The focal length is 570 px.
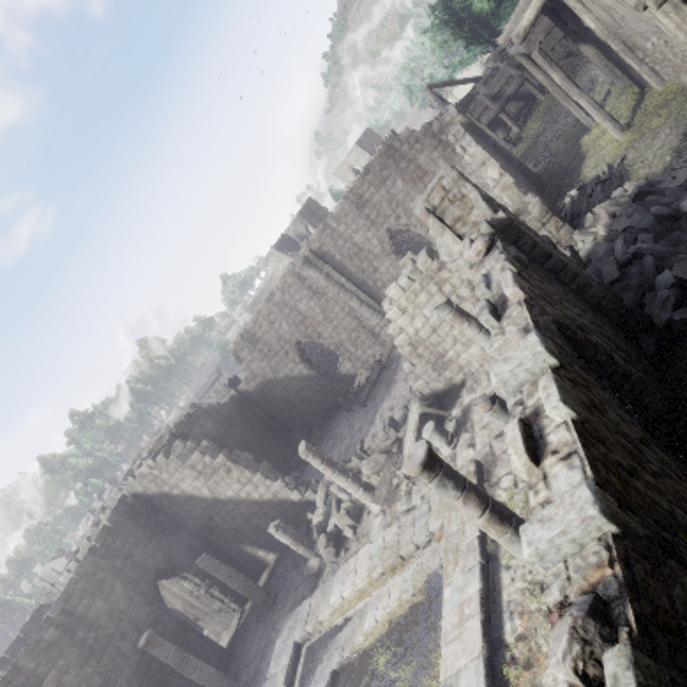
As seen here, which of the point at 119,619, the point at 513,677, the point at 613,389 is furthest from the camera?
the point at 119,619

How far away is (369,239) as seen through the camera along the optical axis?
2794 centimetres

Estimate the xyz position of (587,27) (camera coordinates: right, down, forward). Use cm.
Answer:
(914, -1189, 2018)

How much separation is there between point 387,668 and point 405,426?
8.52m

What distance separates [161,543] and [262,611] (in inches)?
206

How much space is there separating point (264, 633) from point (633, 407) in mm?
17371

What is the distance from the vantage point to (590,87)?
2784 centimetres

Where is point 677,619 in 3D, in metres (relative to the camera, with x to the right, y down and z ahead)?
(2.39, 1.94, 4.32)

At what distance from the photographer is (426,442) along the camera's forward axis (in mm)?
9481

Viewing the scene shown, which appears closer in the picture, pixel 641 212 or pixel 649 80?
pixel 641 212

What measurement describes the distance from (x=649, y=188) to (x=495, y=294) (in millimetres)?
8749

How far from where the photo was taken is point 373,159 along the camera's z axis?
2596 cm

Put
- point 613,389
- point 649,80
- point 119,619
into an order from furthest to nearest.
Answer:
1. point 119,619
2. point 649,80
3. point 613,389

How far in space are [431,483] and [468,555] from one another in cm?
462

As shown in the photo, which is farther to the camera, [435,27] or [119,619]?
[435,27]

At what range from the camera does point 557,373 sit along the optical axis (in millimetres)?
6618

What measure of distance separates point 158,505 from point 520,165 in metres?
22.0

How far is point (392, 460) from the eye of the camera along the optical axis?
19538mm

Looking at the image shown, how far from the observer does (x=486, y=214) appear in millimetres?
11340

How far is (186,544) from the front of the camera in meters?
25.5

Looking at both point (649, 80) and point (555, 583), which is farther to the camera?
point (649, 80)

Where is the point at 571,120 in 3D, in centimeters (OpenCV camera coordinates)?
(1164, -1145, 2799)

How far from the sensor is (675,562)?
4.90m
